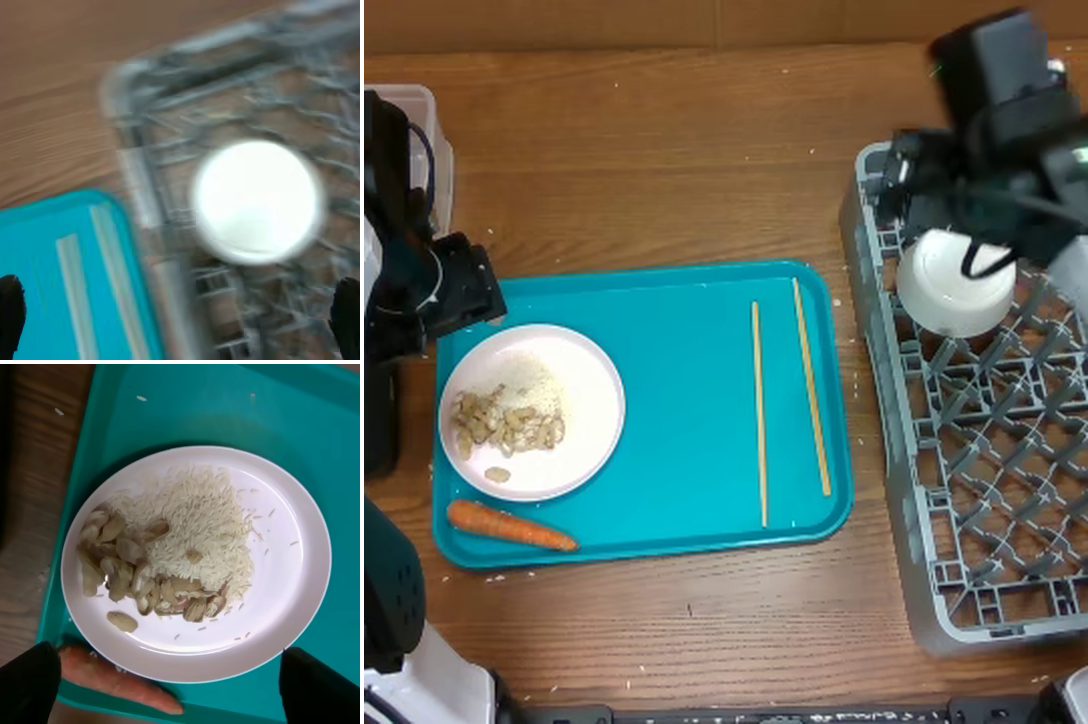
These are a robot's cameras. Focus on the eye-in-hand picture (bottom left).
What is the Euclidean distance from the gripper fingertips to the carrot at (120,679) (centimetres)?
19.7 centimetres, roughly.
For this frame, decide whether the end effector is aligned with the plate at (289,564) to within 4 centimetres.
No
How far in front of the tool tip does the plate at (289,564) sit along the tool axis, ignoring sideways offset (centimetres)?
14.1 centimetres from the fingertips.
